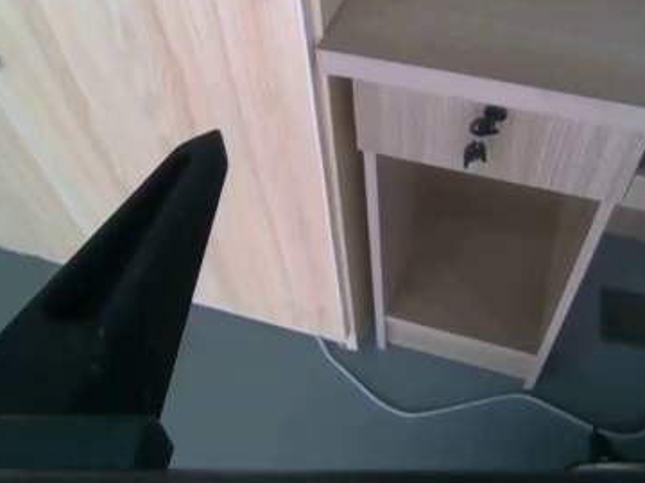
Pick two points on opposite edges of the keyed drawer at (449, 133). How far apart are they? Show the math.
Physical size: about 27.7 cm
Edge pixels: (354, 114), (625, 168)
Size in pixels = sqrt((625 - 354)^2 + (168 - 114)^2) = 276 px
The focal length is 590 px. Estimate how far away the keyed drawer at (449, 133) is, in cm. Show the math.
Depth = focal length * physical size / size in pixels = 590 * 27.7 / 276 = 59.2 cm
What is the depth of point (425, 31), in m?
0.571
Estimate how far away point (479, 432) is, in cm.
98.8
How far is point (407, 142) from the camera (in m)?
0.631
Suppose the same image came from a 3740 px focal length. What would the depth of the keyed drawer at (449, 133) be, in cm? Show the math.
Depth = focal length * physical size / size in pixels = 3740 * 27.7 / 276 = 375.4 cm
